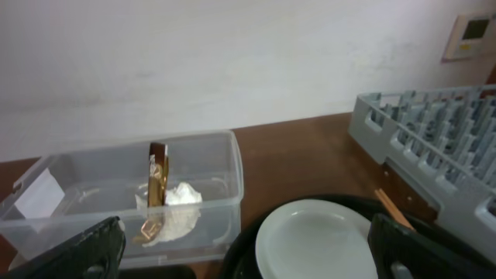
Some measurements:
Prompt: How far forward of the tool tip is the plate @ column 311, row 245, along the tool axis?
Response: approx. 19.3 cm

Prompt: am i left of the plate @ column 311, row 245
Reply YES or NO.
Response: YES

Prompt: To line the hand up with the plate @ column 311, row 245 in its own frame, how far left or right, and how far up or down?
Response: right by 9.3 cm, then down by 23.0 cm

